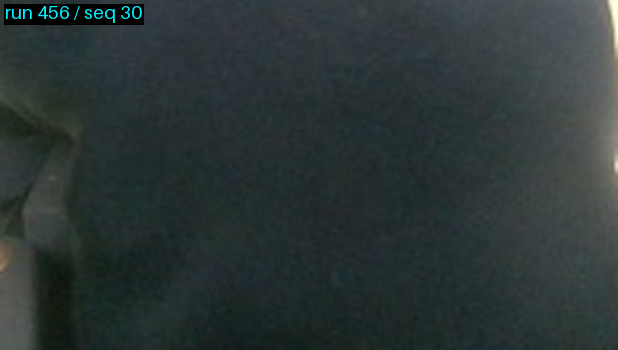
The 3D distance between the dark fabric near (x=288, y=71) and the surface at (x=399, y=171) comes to 0.5 inches.
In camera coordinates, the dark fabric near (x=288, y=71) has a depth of 2.3 inches.
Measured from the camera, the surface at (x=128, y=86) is 2.4 inches away.
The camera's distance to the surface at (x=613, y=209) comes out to 2.7 inches.
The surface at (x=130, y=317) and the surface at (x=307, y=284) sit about 0.7 inches from each other.
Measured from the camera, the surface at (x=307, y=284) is 2.4 inches away.
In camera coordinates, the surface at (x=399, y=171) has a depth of 2.3 inches.
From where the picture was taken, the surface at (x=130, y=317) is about 2.6 inches away.
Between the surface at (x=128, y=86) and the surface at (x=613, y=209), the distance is 1.8 inches.
